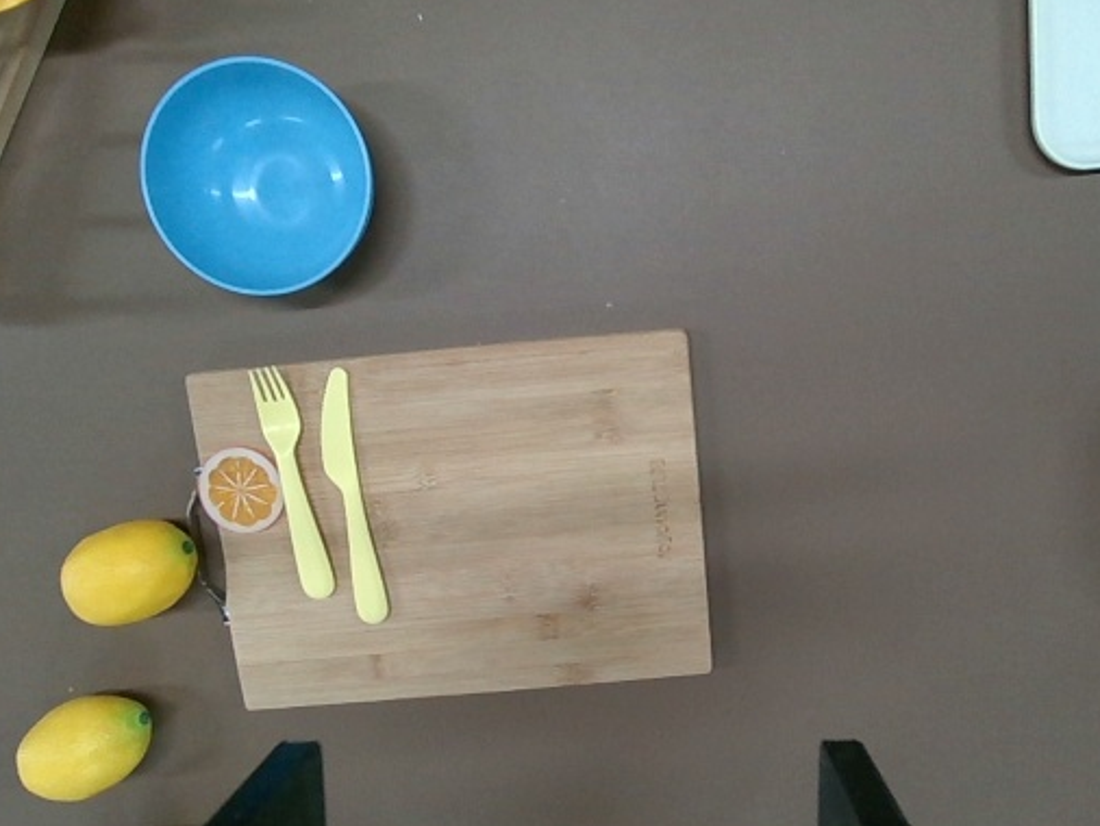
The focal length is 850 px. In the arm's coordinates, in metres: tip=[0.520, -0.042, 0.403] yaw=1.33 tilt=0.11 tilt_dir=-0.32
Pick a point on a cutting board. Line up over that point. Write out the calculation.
Cutting board: pixel (529, 466)
Spot straight below the gripper: (616, 416)
Gap right in the image ~ -0.058 m
Gap up in the image ~ -0.033 m
Image right, in the arm's axes = (cos(yaw), sin(yaw)) = (cos(1.33), sin(1.33)) = (0.238, 0.971)
Image up, in the arm's axes = (-sin(yaw), cos(yaw)) = (-0.971, 0.238)
Move = gap right * image right + gap up * image up = -0.058 * (0.238, 0.971) + (-0.033) * (-0.971, 0.238) = (0.018, -0.064) m
New position = tip + move = (0.520, -0.042) + (0.018, -0.064) = (0.538, -0.106) m
Length of the move = sqrt(0.018**2 + (-0.064)**2) = 0.066 m
Lined up already (within 0.02 m)? 0.066 >= 0.02, so no
